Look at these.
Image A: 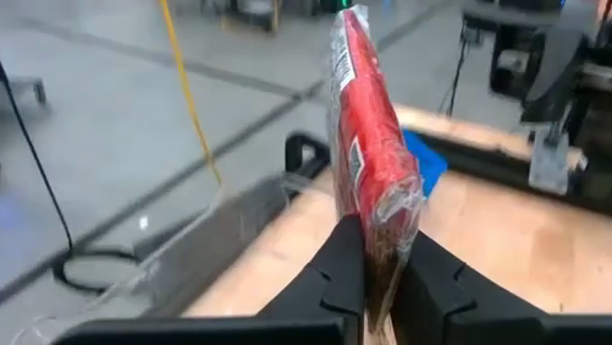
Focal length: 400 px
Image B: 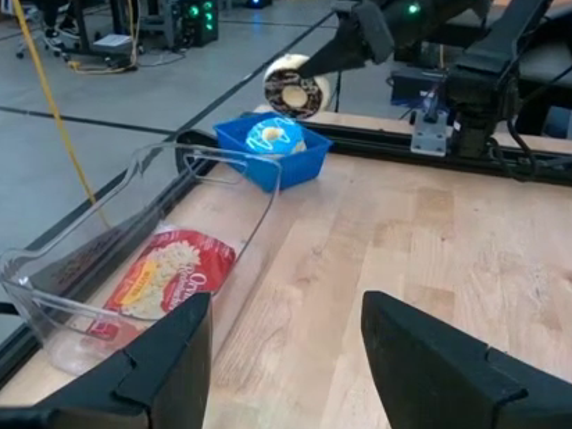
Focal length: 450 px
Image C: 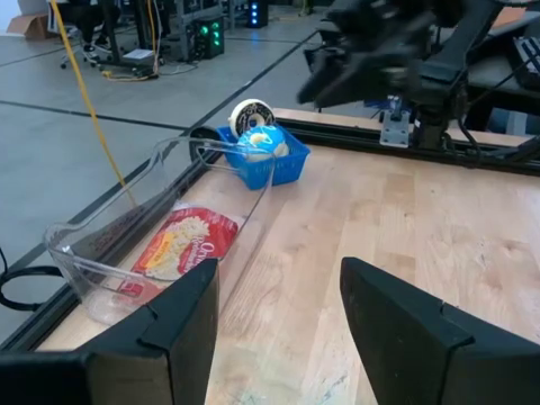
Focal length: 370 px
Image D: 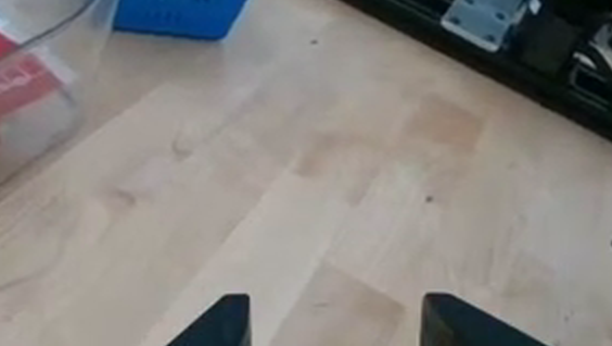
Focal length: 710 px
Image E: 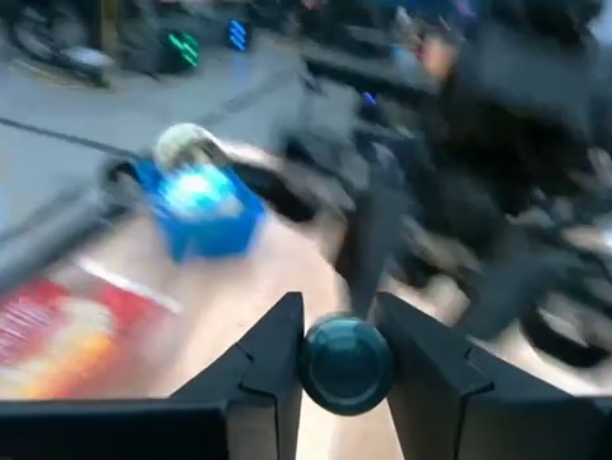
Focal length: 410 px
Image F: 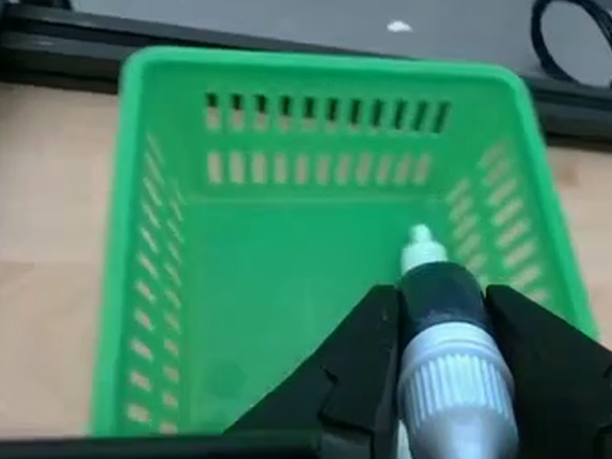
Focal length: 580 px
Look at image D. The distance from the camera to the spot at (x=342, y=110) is 46 cm.
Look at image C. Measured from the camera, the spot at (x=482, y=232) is 51 cm away.
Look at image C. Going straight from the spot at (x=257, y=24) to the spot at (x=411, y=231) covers 642 cm.
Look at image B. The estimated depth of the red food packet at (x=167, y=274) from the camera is 44 cm.
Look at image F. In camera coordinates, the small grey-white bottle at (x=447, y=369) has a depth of 8 cm.
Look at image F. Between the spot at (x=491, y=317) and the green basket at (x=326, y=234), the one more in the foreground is the spot at (x=491, y=317).
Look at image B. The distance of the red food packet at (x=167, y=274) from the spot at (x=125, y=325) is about 7 cm.
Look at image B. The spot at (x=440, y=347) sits 8 cm from the camera.
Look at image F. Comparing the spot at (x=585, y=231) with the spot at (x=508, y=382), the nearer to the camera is the spot at (x=508, y=382).
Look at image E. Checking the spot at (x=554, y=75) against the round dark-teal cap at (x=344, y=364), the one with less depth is the round dark-teal cap at (x=344, y=364).
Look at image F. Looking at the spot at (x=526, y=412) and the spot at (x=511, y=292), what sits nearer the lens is the spot at (x=526, y=412).
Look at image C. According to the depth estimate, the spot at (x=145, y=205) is 51 cm from the camera.
